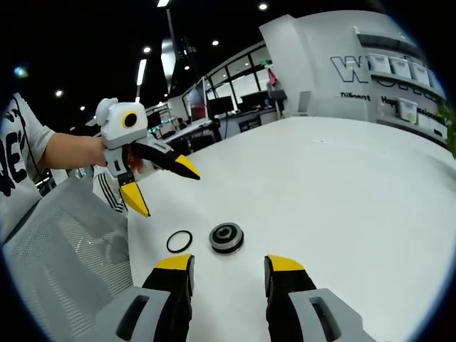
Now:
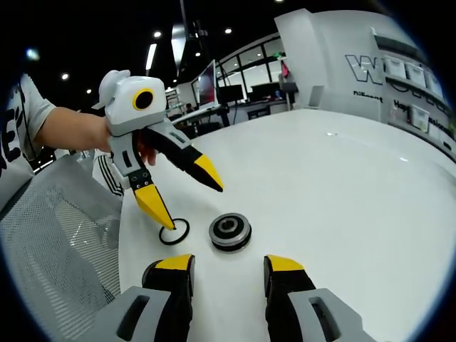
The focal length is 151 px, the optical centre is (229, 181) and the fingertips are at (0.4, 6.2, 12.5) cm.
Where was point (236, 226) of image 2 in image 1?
[231, 232]
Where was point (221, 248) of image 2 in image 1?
[219, 251]
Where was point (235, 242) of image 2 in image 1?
[231, 245]
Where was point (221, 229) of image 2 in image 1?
[218, 236]
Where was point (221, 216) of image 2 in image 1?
[219, 226]
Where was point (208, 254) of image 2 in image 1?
[208, 257]
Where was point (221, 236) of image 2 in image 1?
[219, 242]
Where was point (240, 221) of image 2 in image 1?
[234, 229]
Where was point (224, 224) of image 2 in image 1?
[220, 232]
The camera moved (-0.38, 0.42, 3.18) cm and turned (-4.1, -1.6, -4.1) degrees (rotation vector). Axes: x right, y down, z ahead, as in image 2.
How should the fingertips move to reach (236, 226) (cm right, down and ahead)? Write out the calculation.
Same point in image 1: (231, 232)
Lens distortion: small
Without the rotation = (231, 232) rotated by (4.1, 1.6, 4.1) degrees = (232, 220)
Parallax in y = 220 - 226 = -6 px, too small to triangulate
Depth by eye ~ 14.0 cm
Right of the camera = (x - centre x) * depth / focal length = (236 - 229) * 14.0 / 151 = 0.6 cm
Down from the camera = (y - centre y) * depth / focal length = (226 - 181) * 14.0 / 151 = 4.2 cm
Offset = (right, down, depth) - fingertips = (0.6, 4.2, 14.0) - (0.4, 6.2, 12.5) = (0.2, -2.0, 1.5) cm
Would the fingertips close on that exact spot? no
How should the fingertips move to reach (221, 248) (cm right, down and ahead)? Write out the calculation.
Same point in image 1: (219, 251)
Lens distortion: too large to triangulate
Depth by eye ~ 13.5 cm
Right of the camera ~ -0.8 cm
Down from the camera ~ 6.5 cm
Offset = (right, down, depth) - fingertips = (-0.8, 6.5, 13.5) - (0.4, 6.2, 12.5) = (-1.2, 0.3, 1.0) cm
Would the fingertips close on that exact spot? maybe
